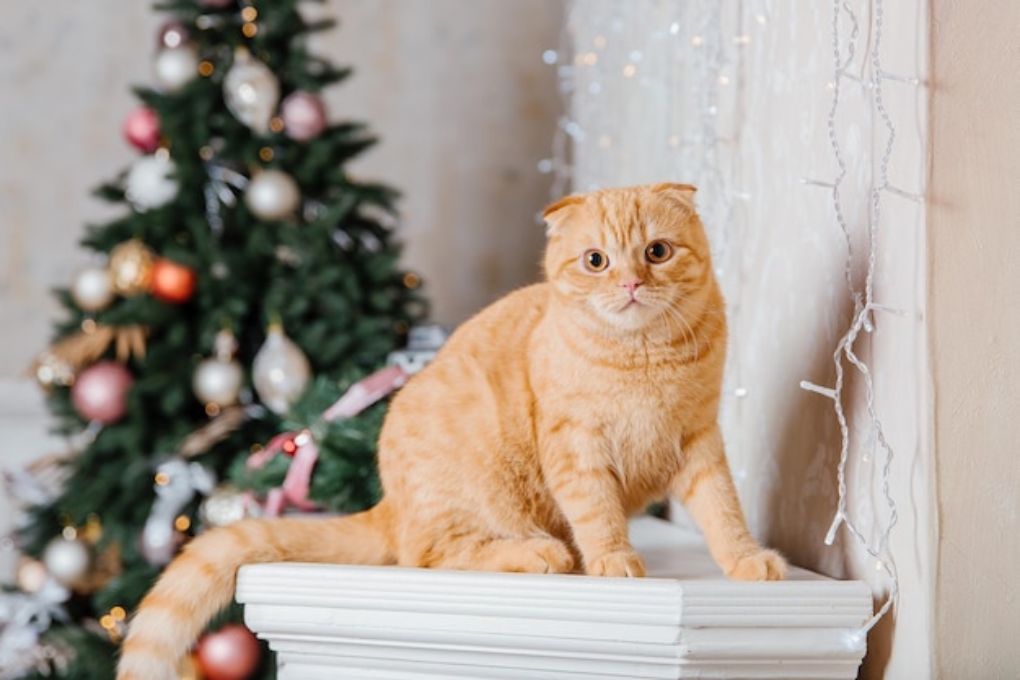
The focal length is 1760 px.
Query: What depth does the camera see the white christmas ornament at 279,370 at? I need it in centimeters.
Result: 274.1
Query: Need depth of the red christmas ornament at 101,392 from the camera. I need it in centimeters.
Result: 276.9
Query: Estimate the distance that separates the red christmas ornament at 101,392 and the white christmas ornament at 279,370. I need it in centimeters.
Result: 28.7
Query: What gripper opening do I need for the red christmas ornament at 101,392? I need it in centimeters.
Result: 9.1
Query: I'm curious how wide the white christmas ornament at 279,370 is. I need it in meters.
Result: 0.092
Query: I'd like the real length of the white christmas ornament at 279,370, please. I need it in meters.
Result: 0.138
